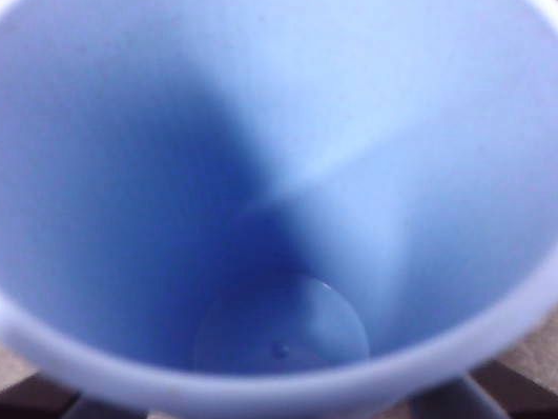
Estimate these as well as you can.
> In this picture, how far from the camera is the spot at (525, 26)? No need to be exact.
0.06m
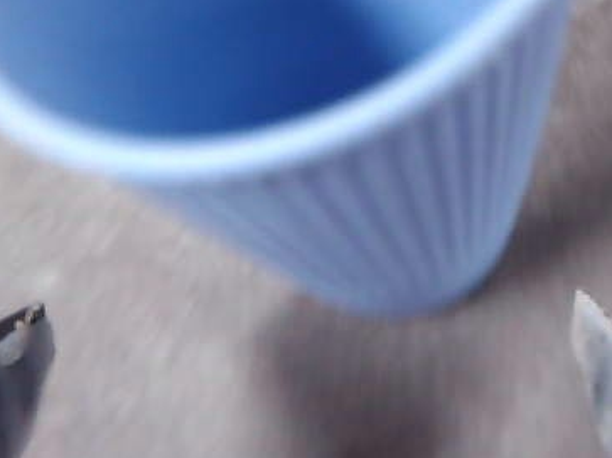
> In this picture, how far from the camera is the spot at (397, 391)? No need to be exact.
0.17m
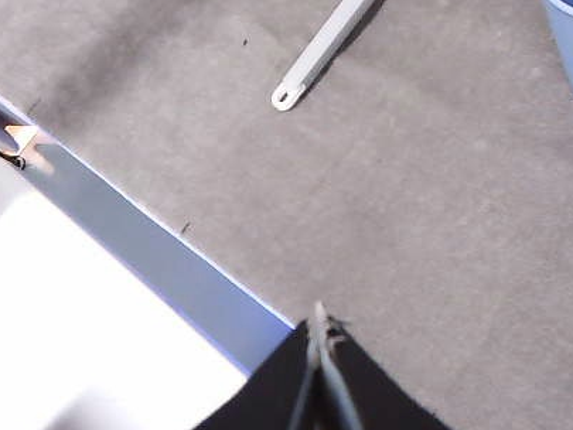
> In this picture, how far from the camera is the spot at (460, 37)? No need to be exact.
0.43m
